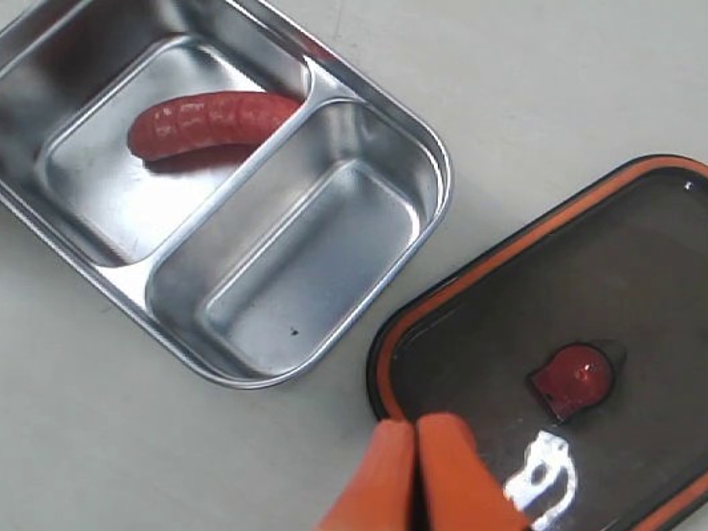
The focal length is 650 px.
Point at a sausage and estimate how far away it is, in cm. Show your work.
Position in the image: (190, 123)
Endpoints: (208, 94), (216, 145)
Apparent span = sqrt((216 - 208)^2 + (145 - 94)^2) = 52 px
Real span ≈ 2.7 cm
Depth = focal length * real span / apparent span = 650 * 2.7 / 52 = 33.8 cm
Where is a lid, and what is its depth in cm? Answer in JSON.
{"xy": [631, 349], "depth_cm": 34.3}
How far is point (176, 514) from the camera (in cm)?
32.0
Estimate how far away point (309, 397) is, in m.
0.336
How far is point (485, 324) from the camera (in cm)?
34.7
